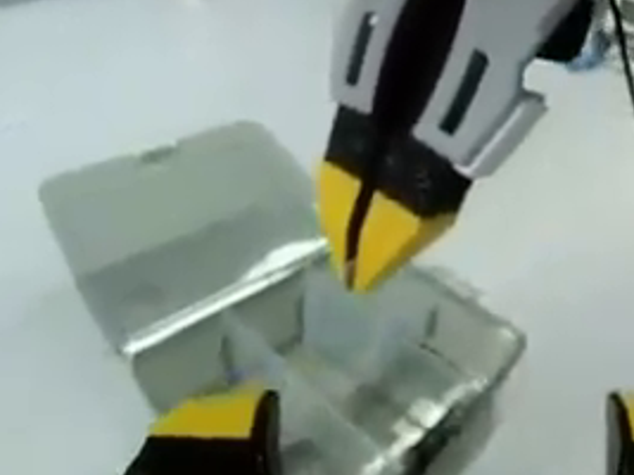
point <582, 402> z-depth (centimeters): 27
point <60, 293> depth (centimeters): 30
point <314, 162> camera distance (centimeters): 47
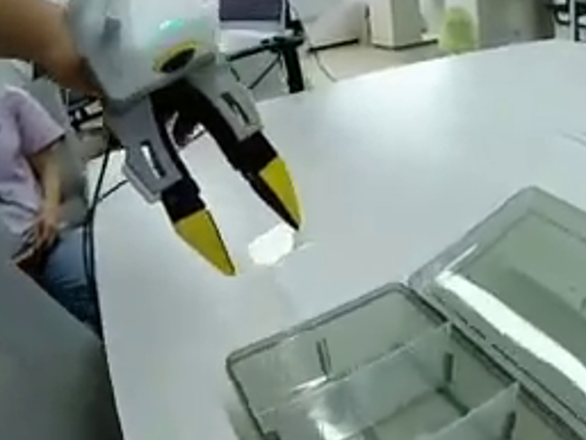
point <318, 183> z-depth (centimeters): 54
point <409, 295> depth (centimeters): 28
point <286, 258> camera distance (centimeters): 42
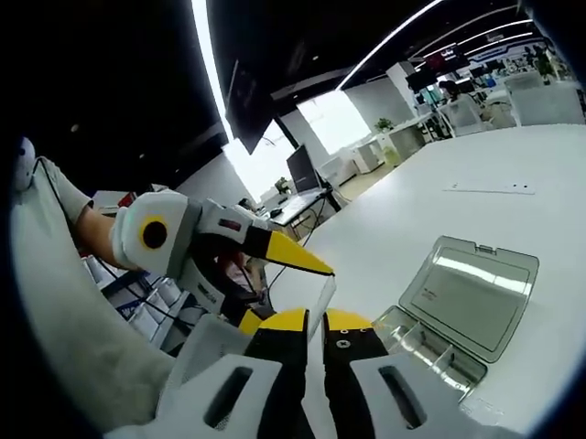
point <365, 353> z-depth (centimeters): 6
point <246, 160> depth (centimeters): 390
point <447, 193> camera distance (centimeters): 44
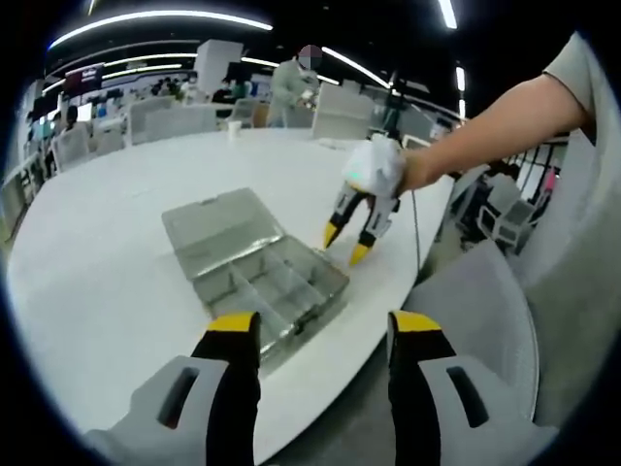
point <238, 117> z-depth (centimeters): 230
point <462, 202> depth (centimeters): 237
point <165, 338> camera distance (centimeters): 17
